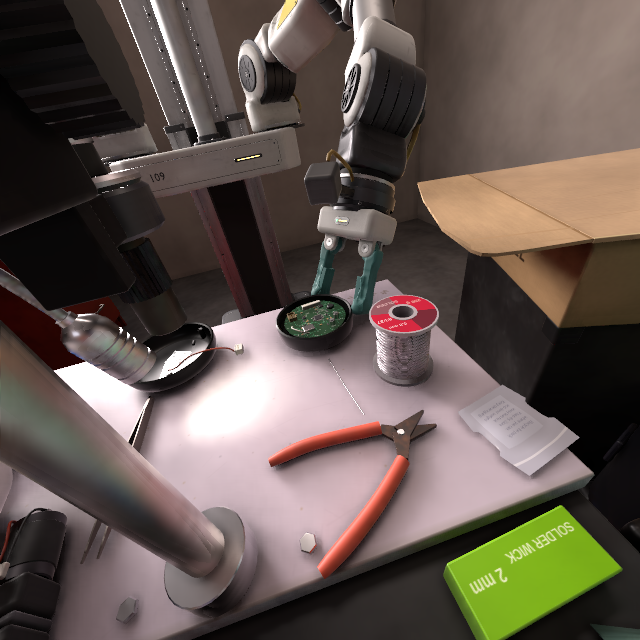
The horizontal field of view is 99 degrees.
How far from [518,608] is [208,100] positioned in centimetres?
101.8

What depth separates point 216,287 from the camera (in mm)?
2021

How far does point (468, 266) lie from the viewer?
693 mm

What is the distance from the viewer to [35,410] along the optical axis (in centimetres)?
6.4

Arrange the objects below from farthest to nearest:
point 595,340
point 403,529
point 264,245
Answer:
point 264,245 > point 595,340 > point 403,529

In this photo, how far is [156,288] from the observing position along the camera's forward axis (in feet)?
0.517

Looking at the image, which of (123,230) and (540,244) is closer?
(123,230)

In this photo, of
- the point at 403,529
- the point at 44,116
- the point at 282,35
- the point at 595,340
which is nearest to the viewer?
the point at 44,116

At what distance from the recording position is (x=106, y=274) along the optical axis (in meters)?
0.107

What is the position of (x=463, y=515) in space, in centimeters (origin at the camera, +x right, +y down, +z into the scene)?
(7.8, 10.6, 14.8)

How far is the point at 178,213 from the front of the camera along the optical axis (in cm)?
204.1

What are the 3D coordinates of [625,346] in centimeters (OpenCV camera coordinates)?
(42.2, 3.7, 37.8)

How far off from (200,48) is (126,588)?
99.1 centimetres

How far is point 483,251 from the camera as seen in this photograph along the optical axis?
0.305 m

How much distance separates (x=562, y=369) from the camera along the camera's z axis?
41.4 centimetres

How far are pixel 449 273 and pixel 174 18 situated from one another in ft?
5.087

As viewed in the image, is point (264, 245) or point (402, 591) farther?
point (264, 245)

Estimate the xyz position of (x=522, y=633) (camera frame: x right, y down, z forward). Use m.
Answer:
(0.091, 0.141, 0.123)

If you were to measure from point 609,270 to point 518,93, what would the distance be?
1.607 metres

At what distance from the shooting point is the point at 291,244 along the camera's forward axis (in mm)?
2370

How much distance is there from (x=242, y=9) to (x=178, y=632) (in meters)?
2.440

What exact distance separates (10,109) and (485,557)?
0.230 m

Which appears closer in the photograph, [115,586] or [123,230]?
[123,230]
